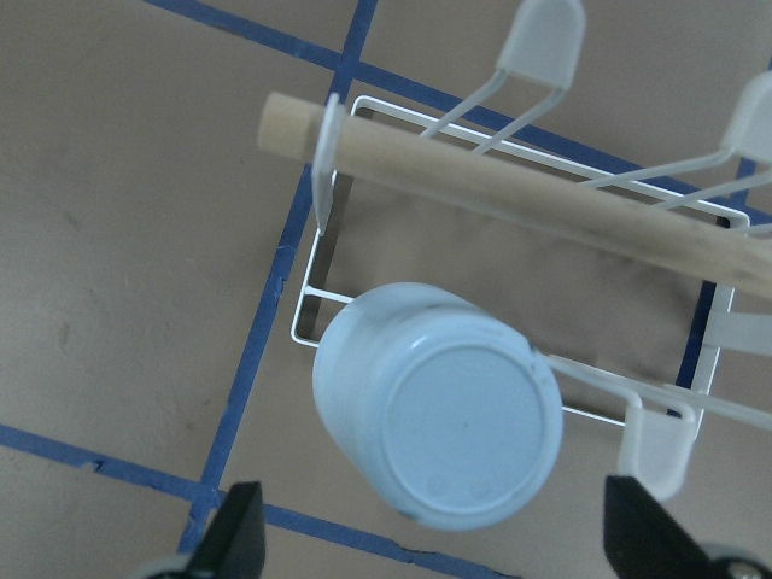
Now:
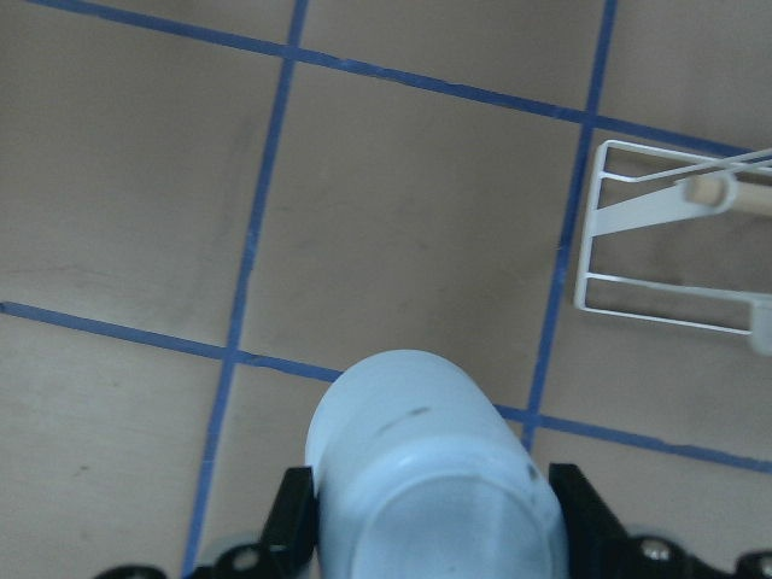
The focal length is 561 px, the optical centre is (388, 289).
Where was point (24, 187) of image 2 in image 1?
out of view
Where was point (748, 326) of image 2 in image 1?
hidden
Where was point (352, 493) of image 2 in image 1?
moved
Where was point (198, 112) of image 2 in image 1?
out of view
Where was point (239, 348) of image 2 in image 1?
out of view
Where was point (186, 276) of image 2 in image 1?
out of view
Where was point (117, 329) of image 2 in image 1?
out of view
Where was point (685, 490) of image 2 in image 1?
out of view
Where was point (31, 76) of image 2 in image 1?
out of view
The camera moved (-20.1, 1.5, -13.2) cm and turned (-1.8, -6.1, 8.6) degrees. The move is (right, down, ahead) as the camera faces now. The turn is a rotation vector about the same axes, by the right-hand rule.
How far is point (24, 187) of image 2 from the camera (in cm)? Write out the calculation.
Match in image 1: out of view, so can't triangulate
Depth: about 43.5 cm
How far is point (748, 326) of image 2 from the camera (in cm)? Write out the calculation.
Match in image 1: hidden, so can't triangulate
Depth: about 43.2 cm
